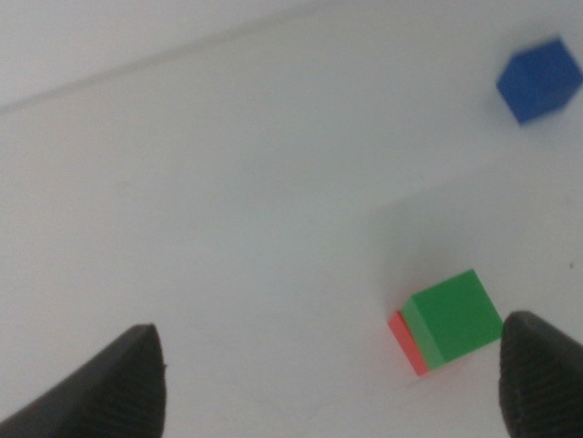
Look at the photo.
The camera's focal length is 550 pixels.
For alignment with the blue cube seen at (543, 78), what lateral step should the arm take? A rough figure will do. 8 in right
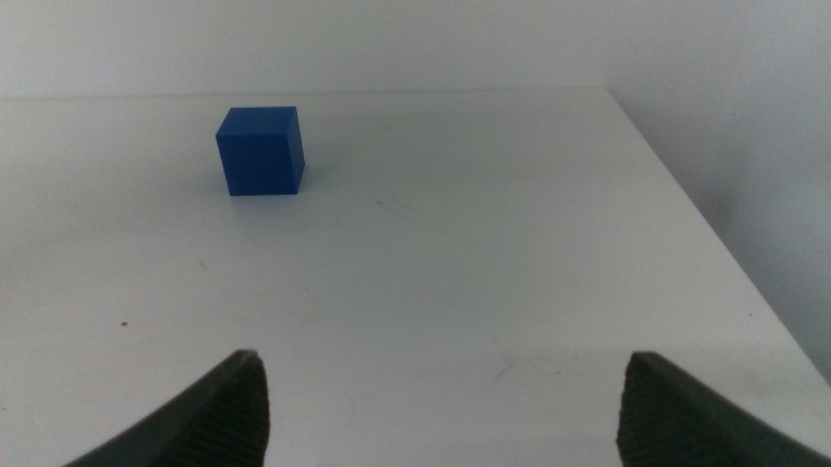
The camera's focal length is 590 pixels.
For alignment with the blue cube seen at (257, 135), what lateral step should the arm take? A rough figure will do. 5 in left
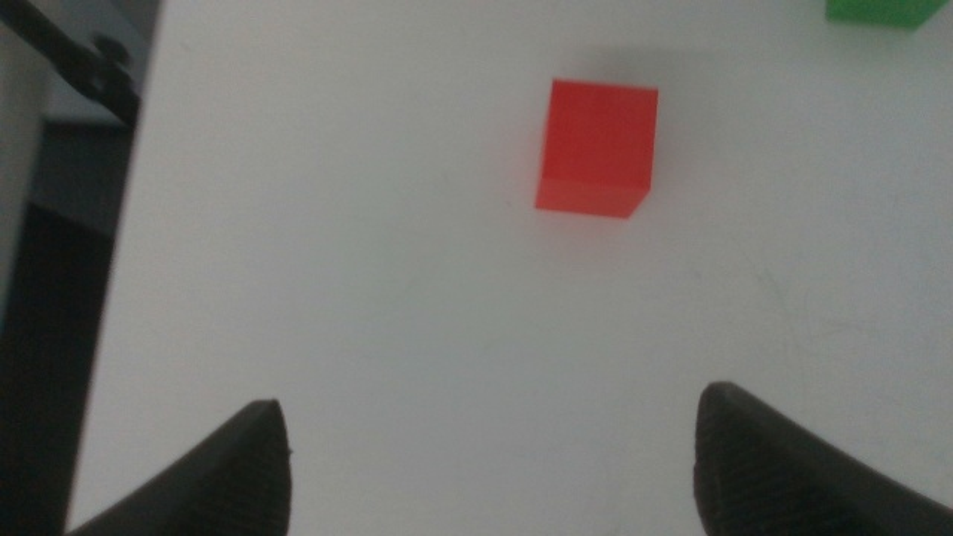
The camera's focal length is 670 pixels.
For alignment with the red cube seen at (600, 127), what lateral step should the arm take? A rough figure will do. 2 in right
